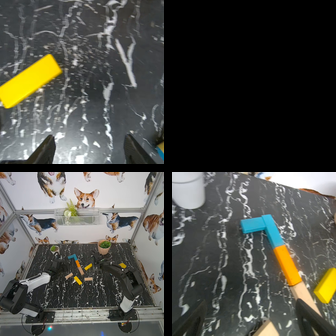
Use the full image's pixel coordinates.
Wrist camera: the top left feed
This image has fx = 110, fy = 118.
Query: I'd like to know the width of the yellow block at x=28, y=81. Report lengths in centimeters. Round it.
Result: Just about 3 centimeters.
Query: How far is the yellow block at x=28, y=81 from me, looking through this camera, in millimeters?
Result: About 152 millimeters.
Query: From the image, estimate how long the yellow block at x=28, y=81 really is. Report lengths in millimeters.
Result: 92 millimeters end to end.
